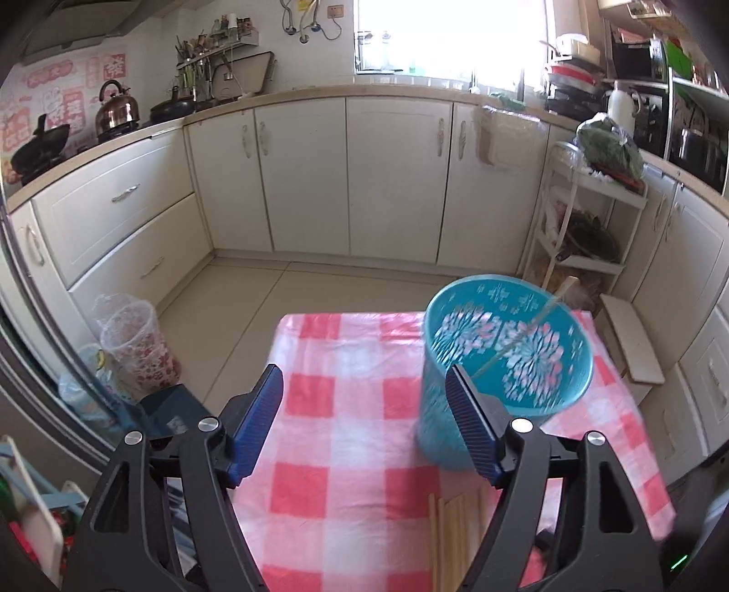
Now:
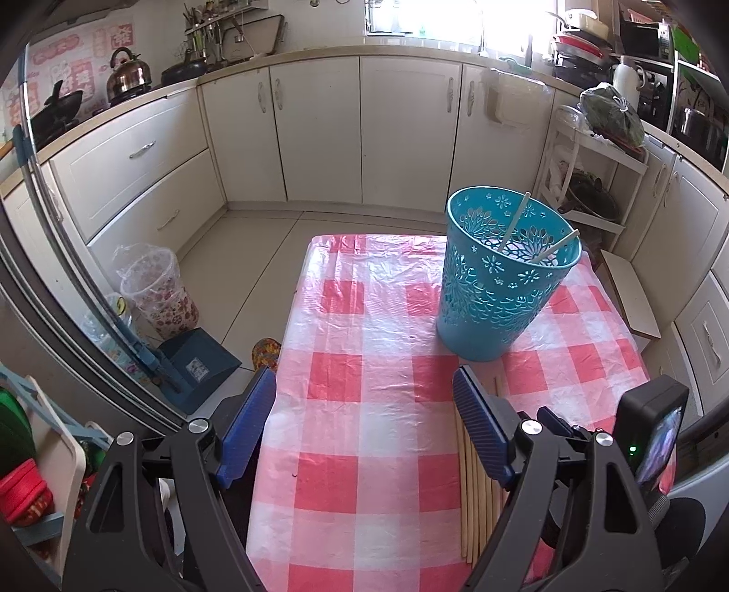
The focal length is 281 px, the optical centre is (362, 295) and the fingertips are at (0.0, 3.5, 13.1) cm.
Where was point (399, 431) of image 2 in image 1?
[368, 549]
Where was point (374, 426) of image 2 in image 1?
[340, 543]
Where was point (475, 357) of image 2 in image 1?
[458, 468]
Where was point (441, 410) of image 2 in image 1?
[415, 527]
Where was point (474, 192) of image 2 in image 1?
[463, 286]
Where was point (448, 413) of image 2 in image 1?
[422, 530]
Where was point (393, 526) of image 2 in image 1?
out of view
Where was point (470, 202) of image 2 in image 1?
[458, 299]
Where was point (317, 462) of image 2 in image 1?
[279, 575]
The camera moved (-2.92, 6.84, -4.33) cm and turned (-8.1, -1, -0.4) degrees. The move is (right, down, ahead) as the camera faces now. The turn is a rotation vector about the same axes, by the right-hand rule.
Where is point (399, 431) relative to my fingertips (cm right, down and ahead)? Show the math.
Match in image 1: (368, 549)
Lens distortion: too large to triangulate
Depth by eye ~ 24.2 cm
Right of the camera ~ 3.6 cm
Down from the camera ~ 12.8 cm
From the fingertips = (right, down, depth) - fingertips = (3.6, 12.8, 24.2) - (0.0, 3.5, 13.1) = (3.6, 9.3, 11.1) cm
Between the fingers? no
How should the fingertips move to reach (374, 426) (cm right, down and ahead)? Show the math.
Match in image 1: (340, 543)
Lens distortion: too large to triangulate
Depth by eye ~ 24.7 cm
Right of the camera ~ 1.2 cm
Down from the camera ~ 12.4 cm
From the fingertips = (right, down, depth) - fingertips = (1.2, 12.4, 24.7) - (0.0, 3.5, 13.1) = (1.2, 8.9, 11.6) cm
Between the fingers? no
